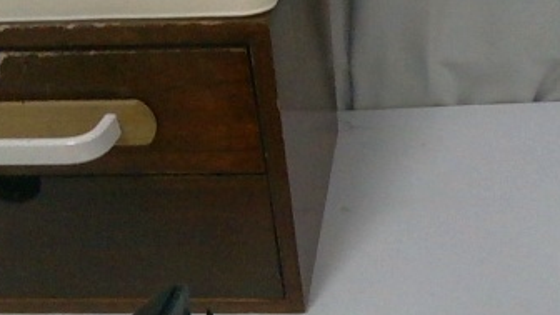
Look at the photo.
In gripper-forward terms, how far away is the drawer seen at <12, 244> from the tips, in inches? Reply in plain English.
In the pointing direction, the distance still to close between the jaws and the drawer seen at <12, 244> is 10.3 inches.
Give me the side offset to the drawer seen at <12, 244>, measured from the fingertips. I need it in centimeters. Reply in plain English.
The side-to-side move that centers the gripper on the drawer seen at <12, 244> is 24.7 centimeters left.
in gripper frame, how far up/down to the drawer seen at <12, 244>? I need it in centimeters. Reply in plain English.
The up/down offset of the drawer seen at <12, 244> from the tool axis, in the gripper frame, is 20.5 centimeters down.
